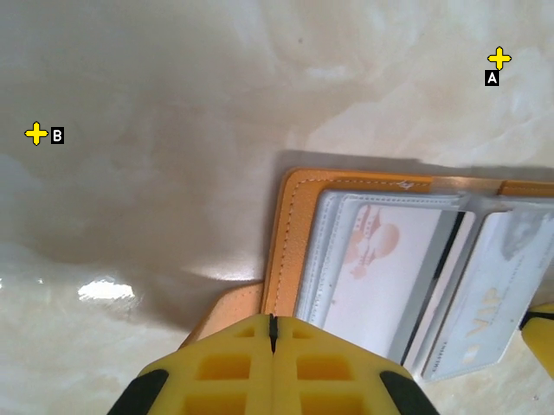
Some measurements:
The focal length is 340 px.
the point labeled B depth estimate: 3.0 inches
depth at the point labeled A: 4.8 inches
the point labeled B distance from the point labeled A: 5.8 inches
